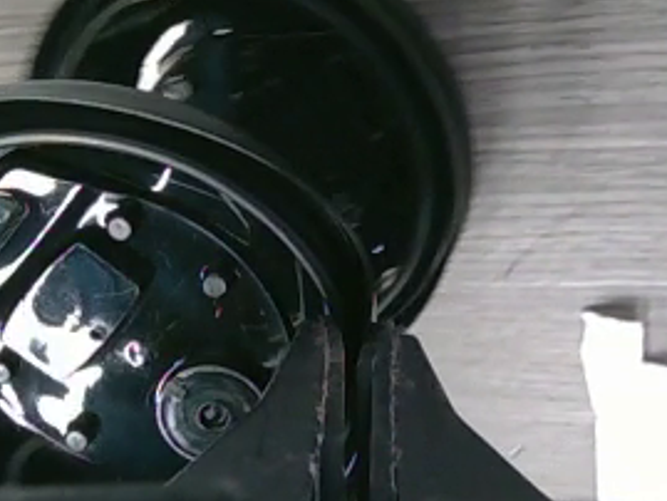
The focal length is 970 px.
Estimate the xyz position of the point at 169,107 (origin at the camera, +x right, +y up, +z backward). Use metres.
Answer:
(-0.023, 0.020, -0.138)

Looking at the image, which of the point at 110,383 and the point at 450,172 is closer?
the point at 110,383

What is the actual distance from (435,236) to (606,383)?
65 millimetres

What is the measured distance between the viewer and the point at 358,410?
11.5 cm

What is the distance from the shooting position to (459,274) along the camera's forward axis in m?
0.22

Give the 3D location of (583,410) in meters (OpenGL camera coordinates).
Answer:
(0.059, -0.038, -0.227)

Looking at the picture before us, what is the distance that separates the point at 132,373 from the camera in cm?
15.4

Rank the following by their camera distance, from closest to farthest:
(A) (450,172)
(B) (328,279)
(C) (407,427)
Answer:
(C) (407,427)
(B) (328,279)
(A) (450,172)

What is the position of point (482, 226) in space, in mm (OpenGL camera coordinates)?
(33, 5, -215)

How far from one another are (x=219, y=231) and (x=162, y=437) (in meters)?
0.04

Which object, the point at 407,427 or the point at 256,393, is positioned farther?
the point at 256,393

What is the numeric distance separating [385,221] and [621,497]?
0.328 feet

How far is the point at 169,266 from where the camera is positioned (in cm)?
14.9

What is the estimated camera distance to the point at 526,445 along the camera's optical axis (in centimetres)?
23.6

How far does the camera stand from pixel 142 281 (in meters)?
0.15

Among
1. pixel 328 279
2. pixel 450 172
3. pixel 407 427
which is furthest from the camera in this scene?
pixel 450 172

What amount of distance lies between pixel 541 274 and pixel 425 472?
13.5 cm

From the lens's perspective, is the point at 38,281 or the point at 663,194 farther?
the point at 663,194

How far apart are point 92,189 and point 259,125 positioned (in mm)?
43

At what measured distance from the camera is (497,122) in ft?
0.67

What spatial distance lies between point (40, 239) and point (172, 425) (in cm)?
3.5

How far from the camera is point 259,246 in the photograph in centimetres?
14.5

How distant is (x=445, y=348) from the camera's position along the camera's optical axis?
0.23m
